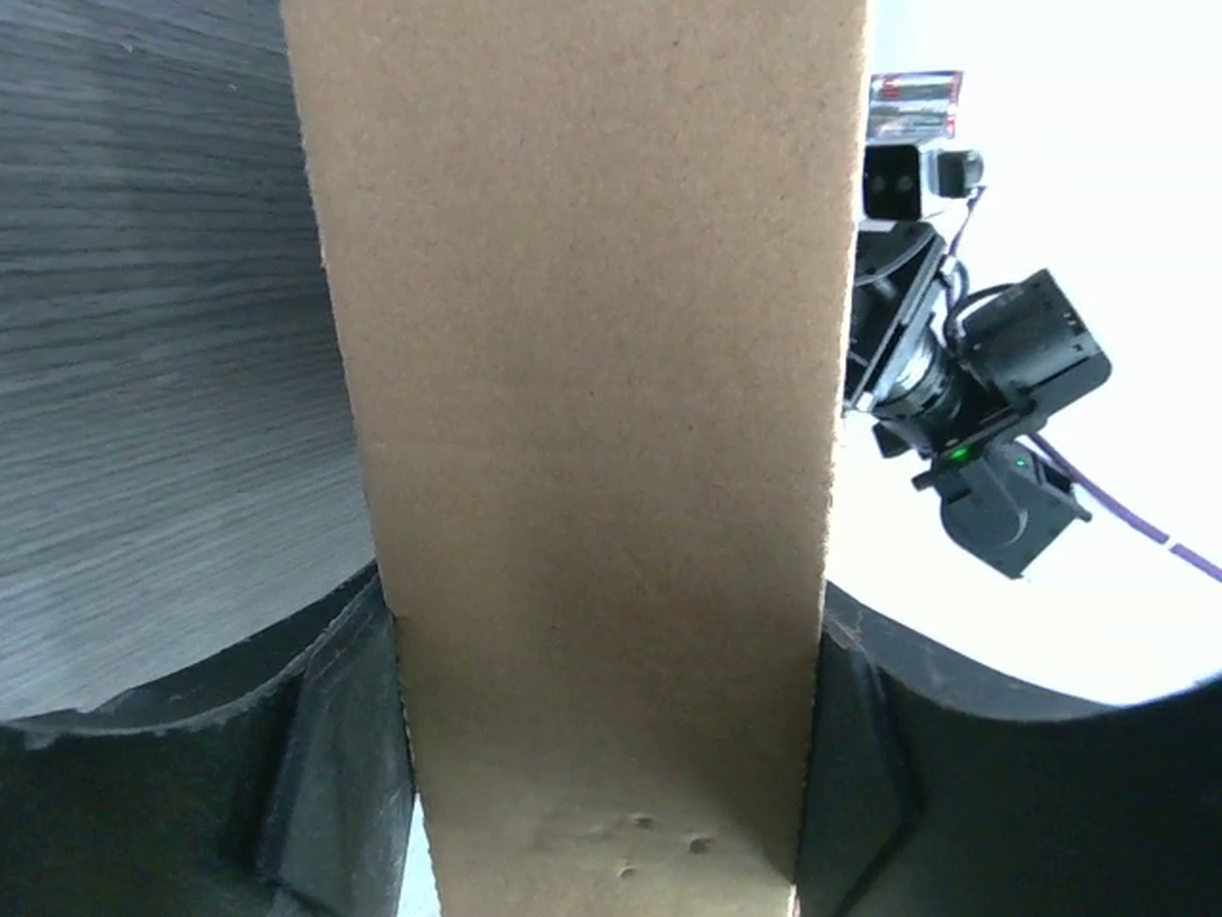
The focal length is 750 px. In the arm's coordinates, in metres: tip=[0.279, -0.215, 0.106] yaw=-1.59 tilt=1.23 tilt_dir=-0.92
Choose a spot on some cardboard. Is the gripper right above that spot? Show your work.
Cardboard: at (583, 205)
Where the gripper would land: (256, 497)
Error right in the picture ≈ -0.055 m, after correcting for the viewing angle (in raw pixels, the point is right of the landing spot)
Error up in the picture ≈ 0.061 m
Picture right, in the arm's axes = (cos(yaw), sin(yaw)) = (cos(-1.59), sin(-1.59)) = (-0.019, -1.000)
Picture up, in the arm's axes = (-sin(yaw), cos(yaw)) = (1.000, -0.019)
Move = error right × picture right + error up × picture up = -0.055 × (-0.019, -1.000) + 0.061 × (1.000, -0.019) = (0.062, 0.054) m
Goal = tip + move = (0.279, -0.215) + (0.062, 0.054) = (0.341, -0.161) m
Distance to move = √(0.062² + 0.054²) = 0.082 m
Lined up (within 0.02 m)? 0.082 ≥ 0.02, so no
